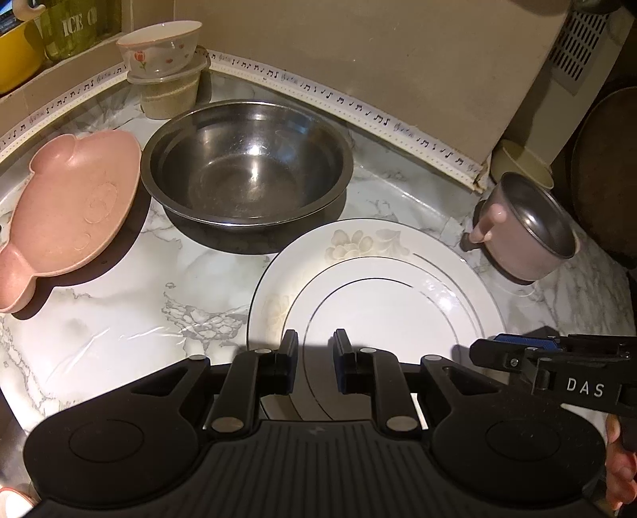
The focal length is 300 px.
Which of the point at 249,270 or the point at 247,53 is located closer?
the point at 249,270

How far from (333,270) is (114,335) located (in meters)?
0.182

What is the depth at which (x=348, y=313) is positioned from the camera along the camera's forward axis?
0.223 metres

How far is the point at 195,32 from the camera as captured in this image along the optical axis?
0.258 meters

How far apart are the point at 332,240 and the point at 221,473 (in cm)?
20.3

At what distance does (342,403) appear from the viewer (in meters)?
0.185

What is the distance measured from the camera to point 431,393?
7.9cm

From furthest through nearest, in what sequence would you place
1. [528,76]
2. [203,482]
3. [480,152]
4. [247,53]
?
[247,53]
[480,152]
[528,76]
[203,482]

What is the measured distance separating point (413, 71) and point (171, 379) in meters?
0.316

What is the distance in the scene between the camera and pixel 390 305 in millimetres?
234

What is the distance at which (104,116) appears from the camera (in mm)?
320

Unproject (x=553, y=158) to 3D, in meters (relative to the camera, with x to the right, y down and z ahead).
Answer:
(0.431, -0.191, 0.384)

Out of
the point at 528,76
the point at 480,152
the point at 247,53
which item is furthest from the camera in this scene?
the point at 247,53

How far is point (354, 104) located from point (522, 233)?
23.1 cm

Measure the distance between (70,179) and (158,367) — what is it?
0.262 metres

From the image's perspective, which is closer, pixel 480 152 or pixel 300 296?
pixel 300 296

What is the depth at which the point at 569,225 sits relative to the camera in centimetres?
27.2

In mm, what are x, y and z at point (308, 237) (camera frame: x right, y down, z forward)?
(-5, -20, 224)

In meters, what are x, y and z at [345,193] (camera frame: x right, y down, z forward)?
(0.033, -0.077, 0.315)

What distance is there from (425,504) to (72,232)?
330mm

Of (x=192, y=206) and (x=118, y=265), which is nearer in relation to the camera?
(x=118, y=265)

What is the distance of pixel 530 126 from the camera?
37.6 cm

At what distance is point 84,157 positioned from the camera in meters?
0.262
